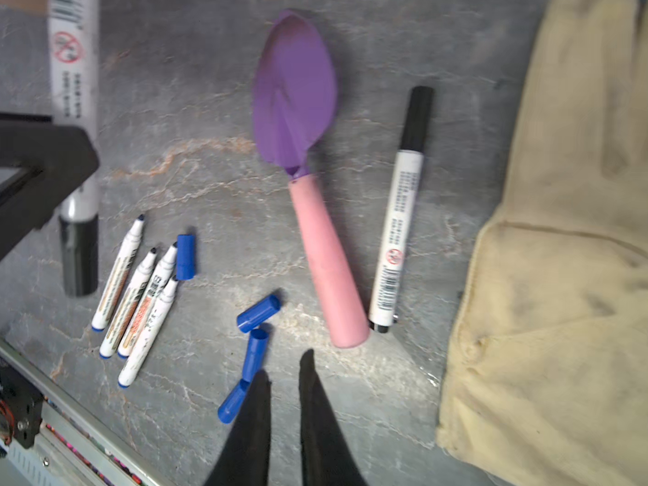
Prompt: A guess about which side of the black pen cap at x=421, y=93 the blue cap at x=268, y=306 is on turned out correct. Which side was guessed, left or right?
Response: left

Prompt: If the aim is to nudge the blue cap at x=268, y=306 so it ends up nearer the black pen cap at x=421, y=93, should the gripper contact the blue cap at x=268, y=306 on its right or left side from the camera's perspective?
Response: left

